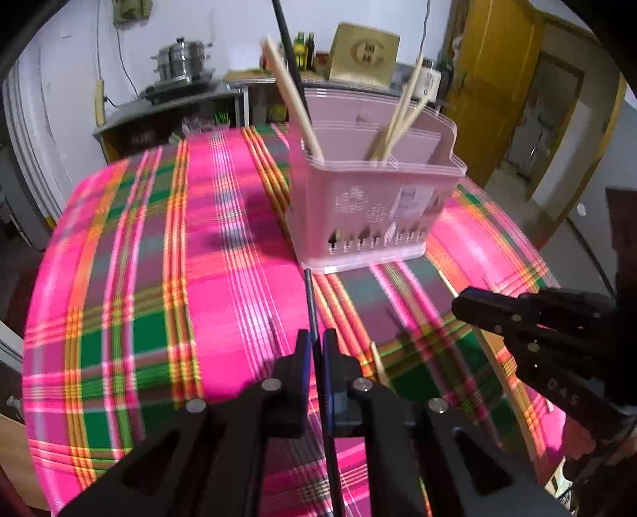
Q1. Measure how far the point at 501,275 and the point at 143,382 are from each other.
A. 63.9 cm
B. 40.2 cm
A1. B

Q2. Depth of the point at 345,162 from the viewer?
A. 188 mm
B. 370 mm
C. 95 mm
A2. A

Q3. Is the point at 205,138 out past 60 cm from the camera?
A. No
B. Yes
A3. A

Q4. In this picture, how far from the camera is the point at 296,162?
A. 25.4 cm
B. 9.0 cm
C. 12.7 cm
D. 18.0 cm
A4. D

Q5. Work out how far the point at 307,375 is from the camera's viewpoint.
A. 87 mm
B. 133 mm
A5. A

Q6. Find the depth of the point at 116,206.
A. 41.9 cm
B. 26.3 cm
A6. B

